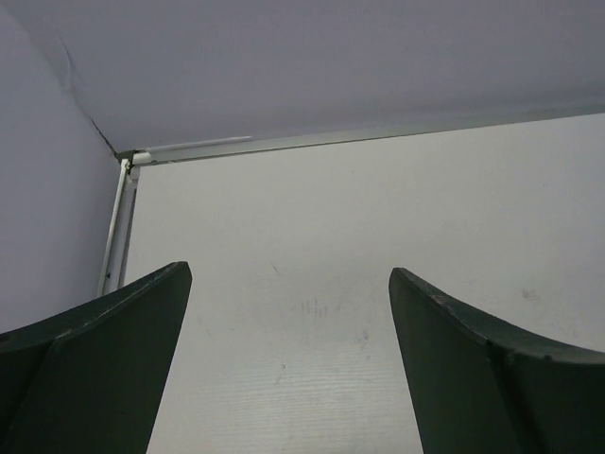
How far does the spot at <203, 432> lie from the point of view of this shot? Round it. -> 38 cm
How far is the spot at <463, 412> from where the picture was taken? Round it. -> 8 cm
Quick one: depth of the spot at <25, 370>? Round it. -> 6 cm
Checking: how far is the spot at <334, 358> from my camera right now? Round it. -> 40 cm
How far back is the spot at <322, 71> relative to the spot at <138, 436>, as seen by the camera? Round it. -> 38 cm
